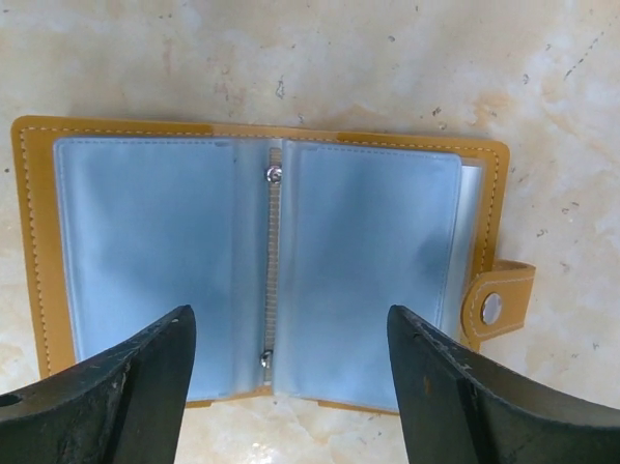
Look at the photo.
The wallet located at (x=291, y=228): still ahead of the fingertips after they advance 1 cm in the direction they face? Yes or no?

yes

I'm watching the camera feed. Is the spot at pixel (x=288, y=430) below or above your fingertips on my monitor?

below

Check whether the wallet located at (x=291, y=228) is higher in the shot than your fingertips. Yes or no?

yes

